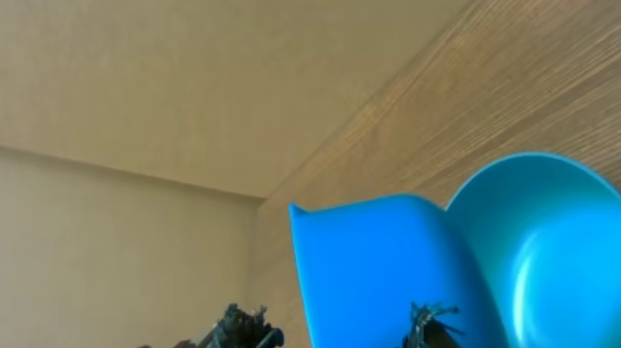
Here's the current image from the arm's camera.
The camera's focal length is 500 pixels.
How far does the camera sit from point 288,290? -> 82.6 cm
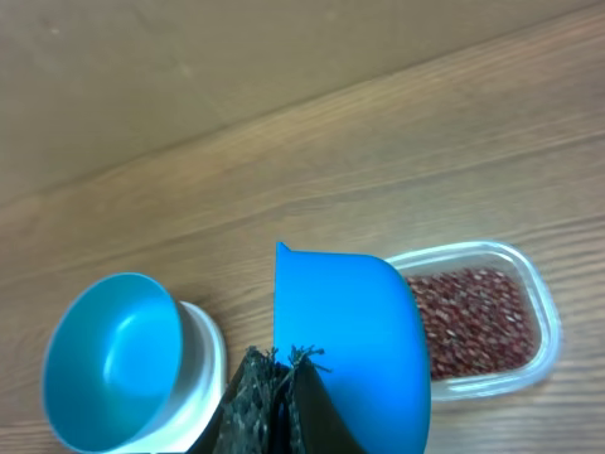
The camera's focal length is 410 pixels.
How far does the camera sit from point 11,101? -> 52.2 cm
